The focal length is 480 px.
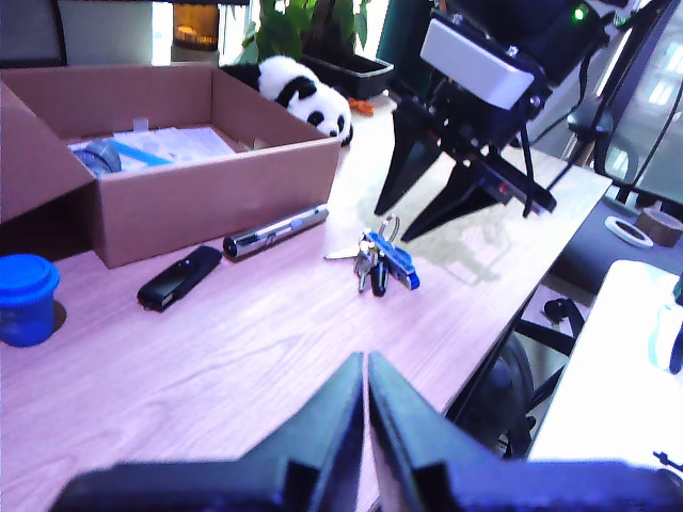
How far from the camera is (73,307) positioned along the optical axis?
28.9 centimetres

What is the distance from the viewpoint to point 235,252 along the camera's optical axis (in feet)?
1.150

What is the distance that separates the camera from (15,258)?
9.86 inches

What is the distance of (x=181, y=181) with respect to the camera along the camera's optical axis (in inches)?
12.61

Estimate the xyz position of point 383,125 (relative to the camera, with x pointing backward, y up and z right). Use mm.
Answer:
(-692, 202, 43)

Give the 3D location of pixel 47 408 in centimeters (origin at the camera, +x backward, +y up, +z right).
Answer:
(-23.4, -6.9, -14.7)

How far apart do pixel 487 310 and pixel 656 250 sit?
110.4cm

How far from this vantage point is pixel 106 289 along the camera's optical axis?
12.10 inches

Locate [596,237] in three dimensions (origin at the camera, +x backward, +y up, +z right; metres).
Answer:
(-1.247, 0.074, 0.623)

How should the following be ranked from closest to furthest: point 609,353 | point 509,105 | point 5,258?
1. point 5,258
2. point 509,105
3. point 609,353

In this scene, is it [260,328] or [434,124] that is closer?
[260,328]

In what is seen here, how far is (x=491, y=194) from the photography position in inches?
14.00

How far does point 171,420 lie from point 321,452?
0.187 meters

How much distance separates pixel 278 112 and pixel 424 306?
24.9cm

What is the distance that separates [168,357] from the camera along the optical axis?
0.896 feet

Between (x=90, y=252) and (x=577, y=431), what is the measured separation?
0.338 meters

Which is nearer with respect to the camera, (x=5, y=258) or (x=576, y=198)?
(x=5, y=258)

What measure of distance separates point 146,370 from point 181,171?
130 millimetres

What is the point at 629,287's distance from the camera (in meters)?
0.458

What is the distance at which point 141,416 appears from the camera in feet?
0.789

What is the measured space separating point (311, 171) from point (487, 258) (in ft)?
0.585

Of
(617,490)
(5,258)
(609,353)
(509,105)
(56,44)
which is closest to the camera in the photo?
(617,490)

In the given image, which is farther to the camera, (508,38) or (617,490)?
(508,38)
